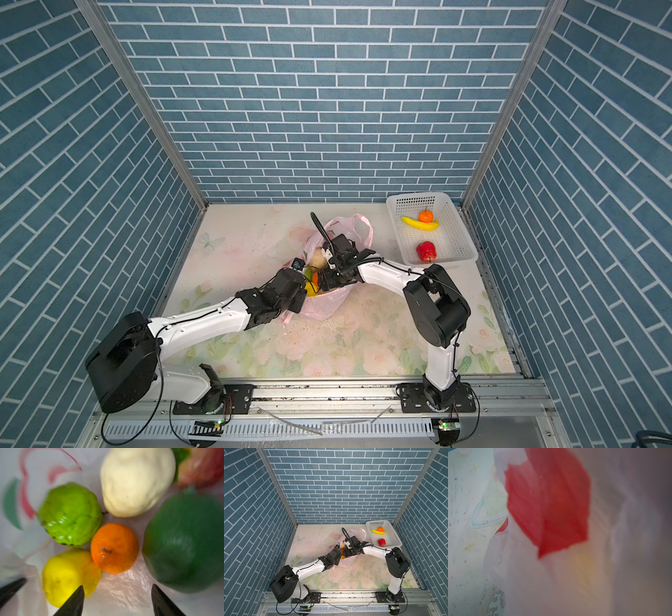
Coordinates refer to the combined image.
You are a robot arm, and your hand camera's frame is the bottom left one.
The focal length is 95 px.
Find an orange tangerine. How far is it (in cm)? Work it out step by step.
Position in the image: (115, 548)
Opposite edges: (93, 536), (135, 561)
Size in pixels = sqrt((135 - 93)^2 + (561 - 536)^2) = 49 px
True size ≈ 5.3 cm
Distance = focal length * true size / size in pixels = 95 * 5.3 / 49 = 10.3 cm
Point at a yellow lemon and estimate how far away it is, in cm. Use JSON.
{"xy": [69, 575], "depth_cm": 10.3}
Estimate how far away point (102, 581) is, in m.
0.158
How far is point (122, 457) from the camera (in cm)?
7.6
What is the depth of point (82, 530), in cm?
11.1
